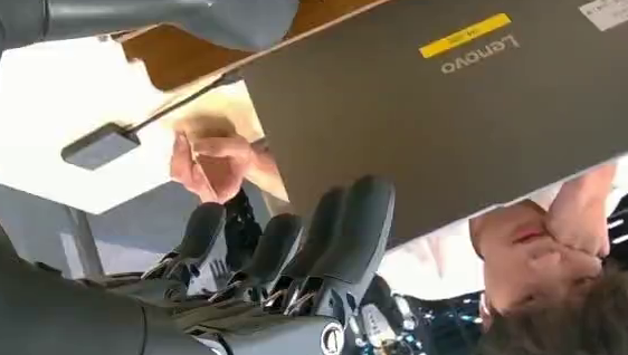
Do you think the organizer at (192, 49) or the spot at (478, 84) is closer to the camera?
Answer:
The organizer at (192, 49).
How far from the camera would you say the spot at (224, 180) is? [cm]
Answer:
59.8 cm.
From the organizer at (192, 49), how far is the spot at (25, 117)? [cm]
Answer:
28.0 cm.
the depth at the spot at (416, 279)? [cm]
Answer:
81.4 cm.
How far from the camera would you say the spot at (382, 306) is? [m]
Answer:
4.066 m.
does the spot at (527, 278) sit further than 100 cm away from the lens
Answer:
No.
